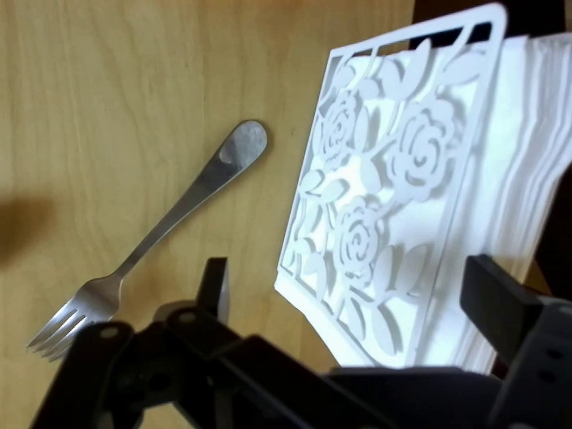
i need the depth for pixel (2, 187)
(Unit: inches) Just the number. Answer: 9.9
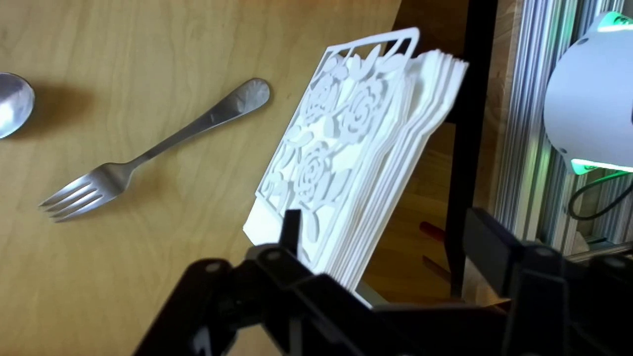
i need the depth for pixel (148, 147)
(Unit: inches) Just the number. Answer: 12.2
